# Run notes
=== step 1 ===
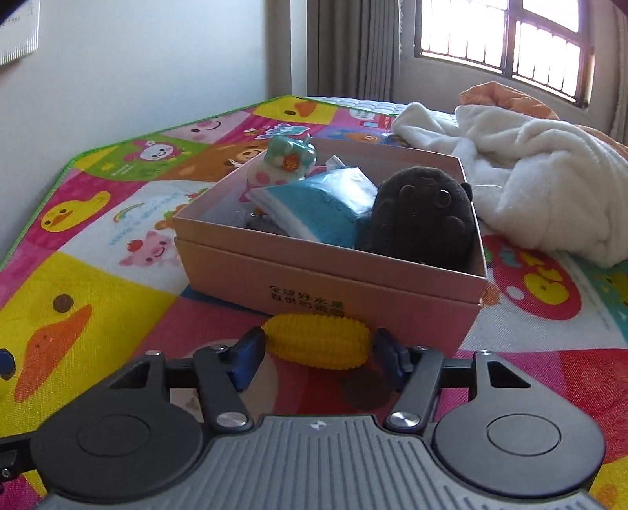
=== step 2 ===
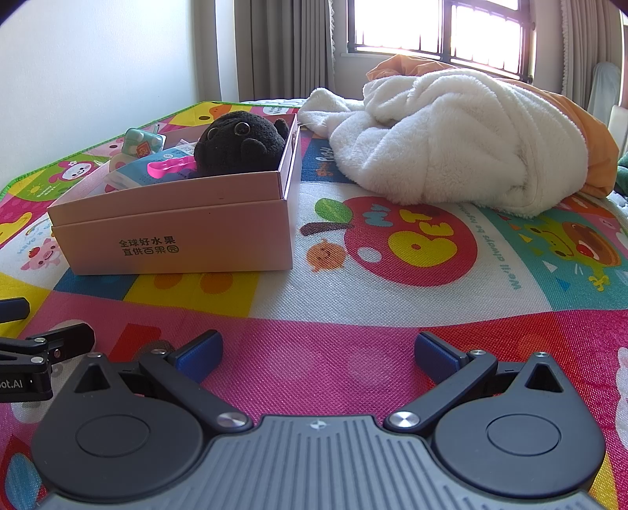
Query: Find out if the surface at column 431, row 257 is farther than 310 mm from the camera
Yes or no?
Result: No
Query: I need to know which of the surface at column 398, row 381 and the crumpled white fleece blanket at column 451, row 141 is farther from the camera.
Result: The crumpled white fleece blanket at column 451, row 141
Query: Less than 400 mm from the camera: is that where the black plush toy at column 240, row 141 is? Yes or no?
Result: Yes
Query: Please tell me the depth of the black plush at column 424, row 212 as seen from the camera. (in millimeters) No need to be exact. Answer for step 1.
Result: ~156 mm
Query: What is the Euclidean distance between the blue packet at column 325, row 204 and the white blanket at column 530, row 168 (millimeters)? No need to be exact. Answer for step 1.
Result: ~268 mm
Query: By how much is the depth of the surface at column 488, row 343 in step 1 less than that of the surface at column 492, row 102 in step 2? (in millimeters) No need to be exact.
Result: 51 mm
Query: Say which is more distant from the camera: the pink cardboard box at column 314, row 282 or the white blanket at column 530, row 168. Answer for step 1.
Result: The white blanket
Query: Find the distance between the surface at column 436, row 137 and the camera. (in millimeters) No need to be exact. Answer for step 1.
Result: ~475 mm
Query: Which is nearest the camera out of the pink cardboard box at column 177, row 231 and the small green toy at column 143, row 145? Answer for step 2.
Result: The pink cardboard box
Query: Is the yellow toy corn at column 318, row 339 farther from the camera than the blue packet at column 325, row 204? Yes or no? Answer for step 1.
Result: No
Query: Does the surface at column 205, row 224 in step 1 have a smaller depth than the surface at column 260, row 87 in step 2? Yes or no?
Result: Yes
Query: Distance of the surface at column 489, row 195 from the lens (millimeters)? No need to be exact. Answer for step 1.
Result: ~286 mm
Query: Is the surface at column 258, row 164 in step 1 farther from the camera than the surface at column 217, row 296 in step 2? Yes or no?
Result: Yes
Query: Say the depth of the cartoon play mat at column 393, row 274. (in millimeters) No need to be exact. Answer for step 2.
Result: ~182 mm
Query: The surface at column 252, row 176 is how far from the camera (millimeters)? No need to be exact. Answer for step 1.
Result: ~215 mm
